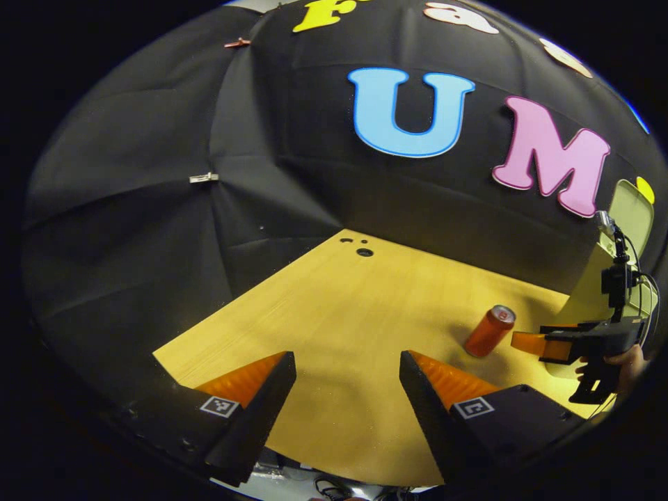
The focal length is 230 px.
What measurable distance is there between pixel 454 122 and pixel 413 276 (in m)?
0.50

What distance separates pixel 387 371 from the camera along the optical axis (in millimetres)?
306

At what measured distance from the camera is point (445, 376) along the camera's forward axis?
97mm

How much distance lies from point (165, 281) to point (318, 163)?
26.12 inches

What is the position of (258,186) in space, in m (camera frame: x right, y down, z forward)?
(-0.269, -0.260, 0.730)

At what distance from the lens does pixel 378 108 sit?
49.2 centimetres

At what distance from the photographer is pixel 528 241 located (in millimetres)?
465

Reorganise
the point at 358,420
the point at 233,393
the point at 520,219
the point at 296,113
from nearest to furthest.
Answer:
the point at 233,393, the point at 358,420, the point at 520,219, the point at 296,113

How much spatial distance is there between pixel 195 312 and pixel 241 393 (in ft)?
2.48

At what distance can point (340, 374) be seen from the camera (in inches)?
11.74

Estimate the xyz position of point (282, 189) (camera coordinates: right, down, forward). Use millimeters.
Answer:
(-188, -249, 762)

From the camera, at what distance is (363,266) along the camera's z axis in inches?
24.49

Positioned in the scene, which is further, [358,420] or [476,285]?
[476,285]

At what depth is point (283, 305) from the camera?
442 millimetres

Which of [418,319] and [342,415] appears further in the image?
[418,319]

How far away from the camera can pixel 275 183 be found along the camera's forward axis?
2.464ft

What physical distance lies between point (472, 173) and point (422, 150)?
0.15m

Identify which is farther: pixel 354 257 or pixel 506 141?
pixel 354 257

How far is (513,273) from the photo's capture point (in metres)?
0.55

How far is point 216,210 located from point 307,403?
67.5 centimetres

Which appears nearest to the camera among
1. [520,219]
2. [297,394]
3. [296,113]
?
[297,394]

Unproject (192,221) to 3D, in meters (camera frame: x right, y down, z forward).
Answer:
(-0.449, -0.106, 0.599)

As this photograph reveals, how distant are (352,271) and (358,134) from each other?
1.458 feet
